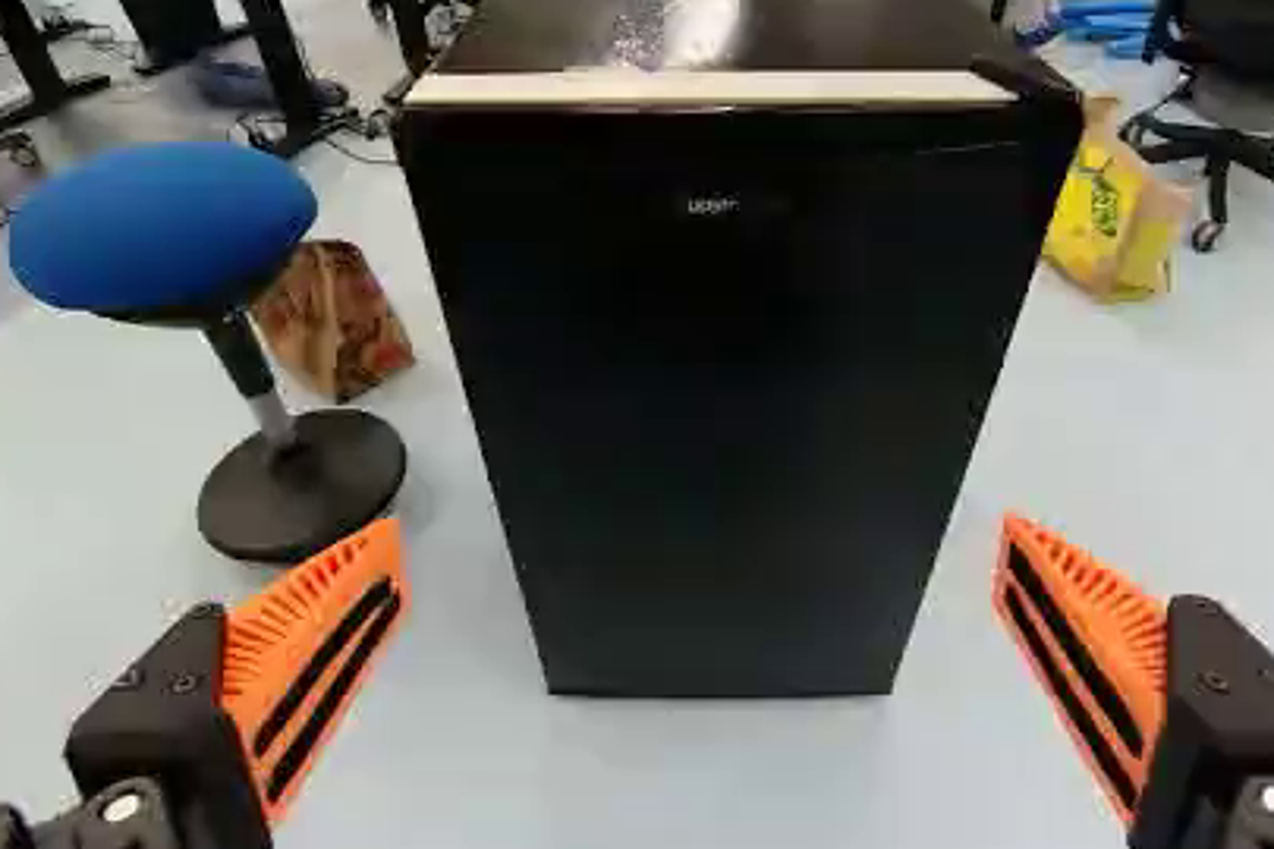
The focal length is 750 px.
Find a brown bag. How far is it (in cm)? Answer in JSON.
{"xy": [335, 325], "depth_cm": 134.2}
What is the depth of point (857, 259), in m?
0.548
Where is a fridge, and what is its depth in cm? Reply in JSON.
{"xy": [728, 378], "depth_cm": 62.4}
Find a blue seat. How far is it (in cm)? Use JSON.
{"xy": [162, 224], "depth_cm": 78.1}
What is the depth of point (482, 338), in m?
0.598
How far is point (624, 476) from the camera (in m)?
0.702
